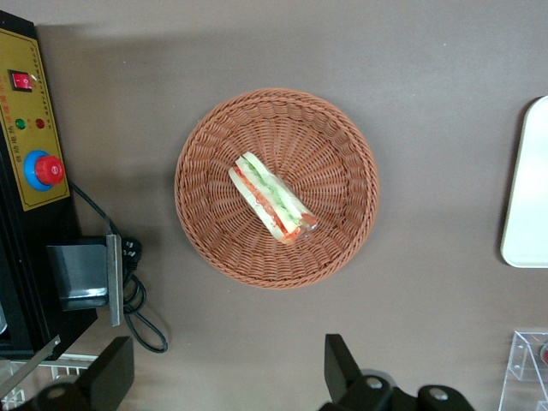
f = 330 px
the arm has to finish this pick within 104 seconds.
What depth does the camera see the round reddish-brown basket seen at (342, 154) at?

49 centimetres

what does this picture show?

it's a view from above of a sandwich in a brown wicker basket on a grey surface, next to a black machine with a yellow panel.

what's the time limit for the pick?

104 seconds

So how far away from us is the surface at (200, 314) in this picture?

60 centimetres

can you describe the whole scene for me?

a round woven basket sits on a plain grey surface with a sandwich lying in it. on the left there's a black machine with a yellow control panel and a black cable, and a white flat item is partly visible on the right. dark gripper parts and a bit of a clear container show along the bottom.

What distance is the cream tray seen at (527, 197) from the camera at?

50 centimetres

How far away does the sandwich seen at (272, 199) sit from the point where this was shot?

43 centimetres

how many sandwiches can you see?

there's one sandwich.

